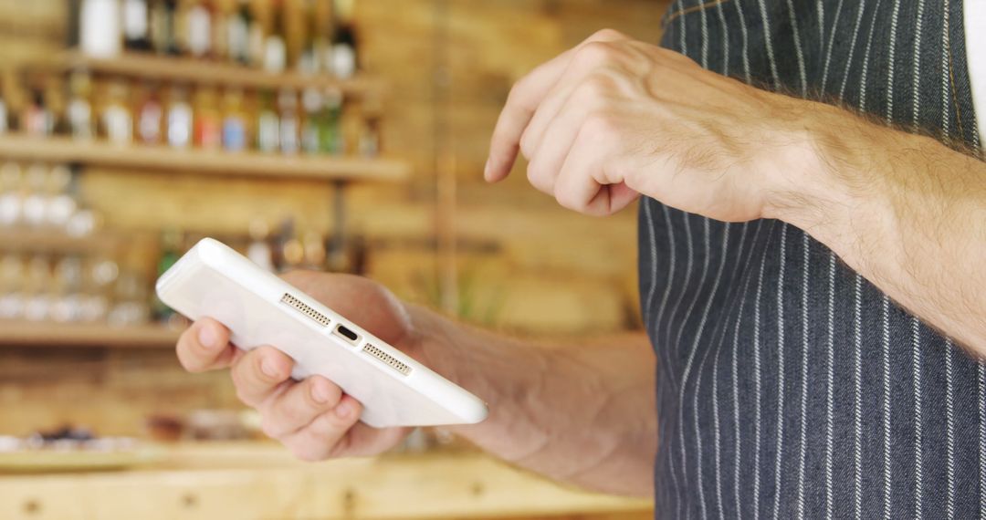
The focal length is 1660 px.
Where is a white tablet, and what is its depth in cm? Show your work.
Location: (313, 338)
Opposite edges: (174, 265), (477, 421)
Span in pixels = sqrt((477 - 174)^2 + (421 - 265)^2) = 341 px
True span: about 14.0 cm
Depth = focal length * true span / span in pixels = 1660 * 14.0 / 341 = 68.2 cm
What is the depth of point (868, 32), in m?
0.684
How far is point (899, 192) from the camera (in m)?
0.596
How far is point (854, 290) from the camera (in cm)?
65.8
